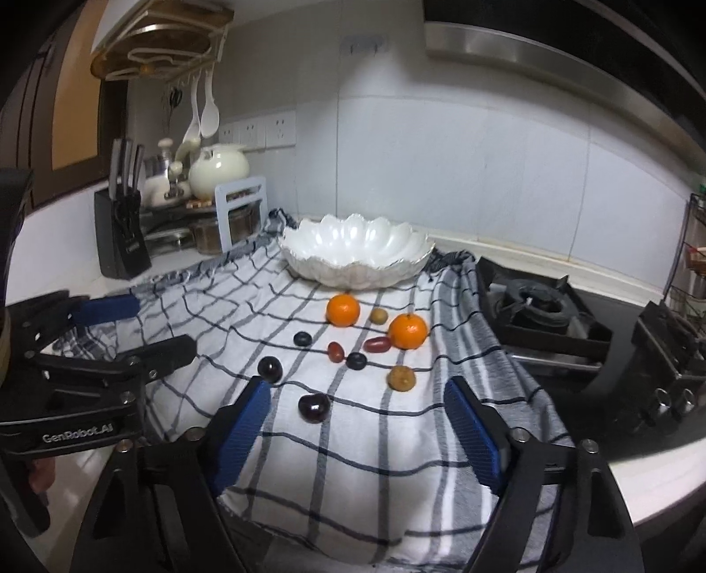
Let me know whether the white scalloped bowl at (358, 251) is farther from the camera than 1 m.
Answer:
No
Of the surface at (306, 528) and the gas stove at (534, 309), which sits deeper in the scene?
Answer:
The gas stove at (534, 309) is further away.
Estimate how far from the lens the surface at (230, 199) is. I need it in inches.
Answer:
Its depth is about 20.9 in.
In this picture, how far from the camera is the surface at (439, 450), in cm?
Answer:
19.2 cm from the camera.
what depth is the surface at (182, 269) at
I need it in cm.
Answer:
Close to 48.5 cm.
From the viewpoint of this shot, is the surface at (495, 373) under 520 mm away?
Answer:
Yes
